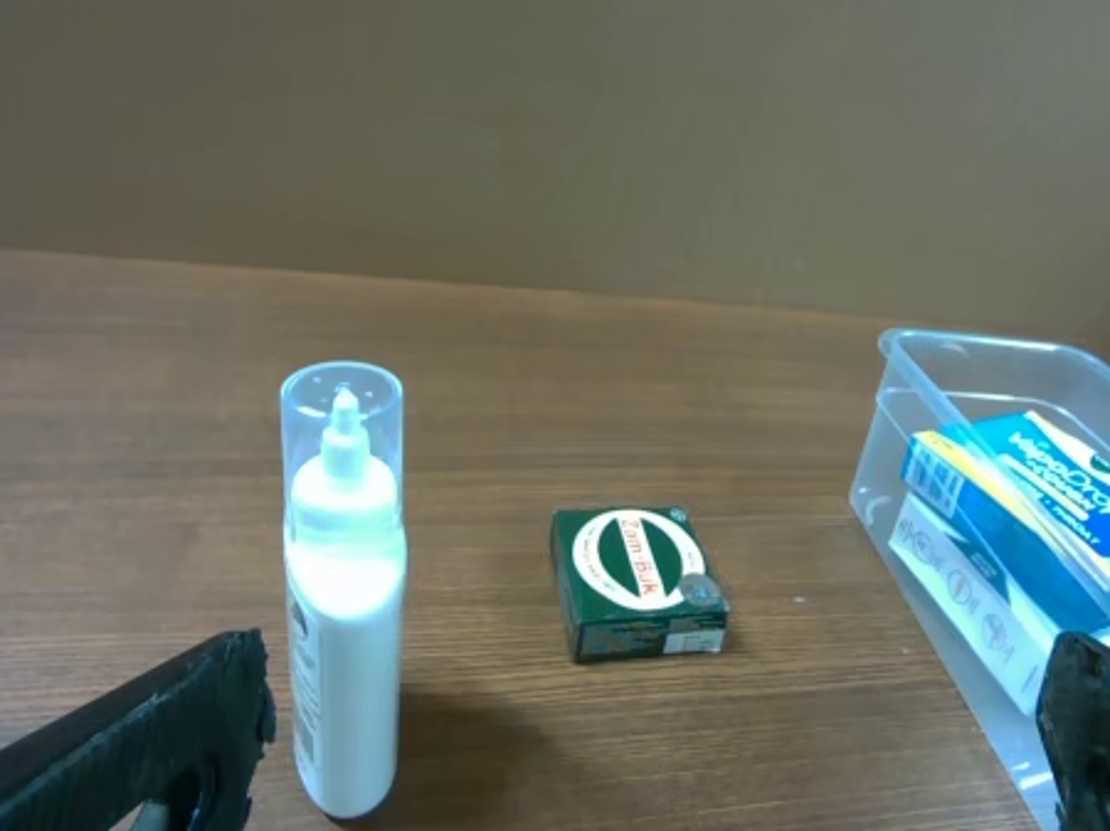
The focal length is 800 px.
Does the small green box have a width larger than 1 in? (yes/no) Yes
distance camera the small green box 12.3 in
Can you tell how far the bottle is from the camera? 7.9 in
